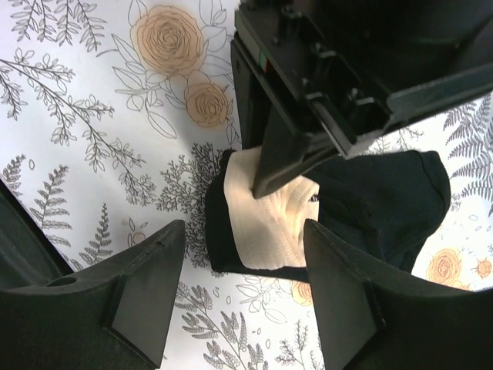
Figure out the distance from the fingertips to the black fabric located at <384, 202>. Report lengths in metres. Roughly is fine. 0.13 metres
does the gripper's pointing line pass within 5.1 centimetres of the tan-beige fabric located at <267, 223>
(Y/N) Y
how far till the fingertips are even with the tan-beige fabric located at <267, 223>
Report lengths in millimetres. 13 millimetres
